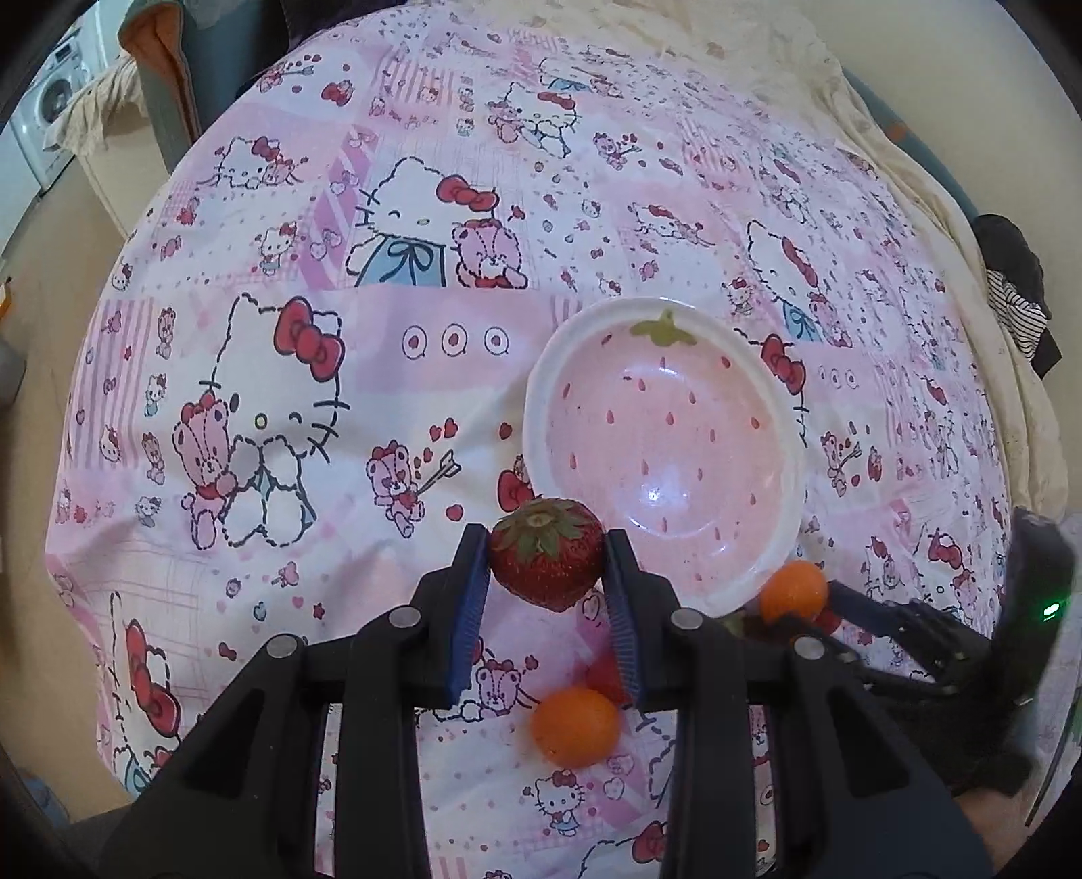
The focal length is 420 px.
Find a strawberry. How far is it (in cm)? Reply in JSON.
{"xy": [546, 551], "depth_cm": 10.3}
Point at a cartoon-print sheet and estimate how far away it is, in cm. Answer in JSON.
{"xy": [269, 406], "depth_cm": 17.3}
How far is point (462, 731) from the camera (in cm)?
16.0
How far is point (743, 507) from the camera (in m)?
0.253
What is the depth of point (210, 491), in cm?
16.4
